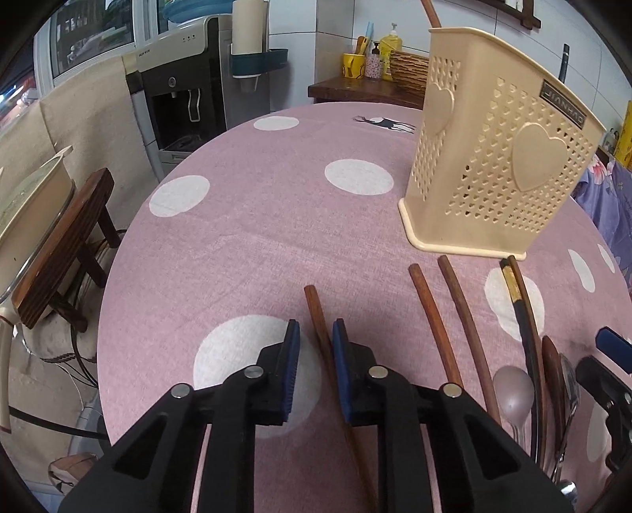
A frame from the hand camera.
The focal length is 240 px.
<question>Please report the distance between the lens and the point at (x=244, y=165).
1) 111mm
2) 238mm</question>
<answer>2</answer>
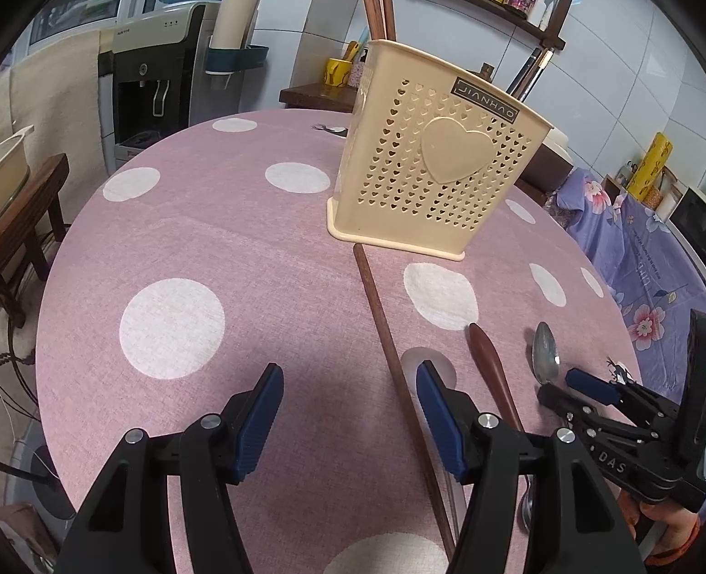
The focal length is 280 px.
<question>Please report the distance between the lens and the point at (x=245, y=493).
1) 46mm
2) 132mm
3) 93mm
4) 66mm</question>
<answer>3</answer>
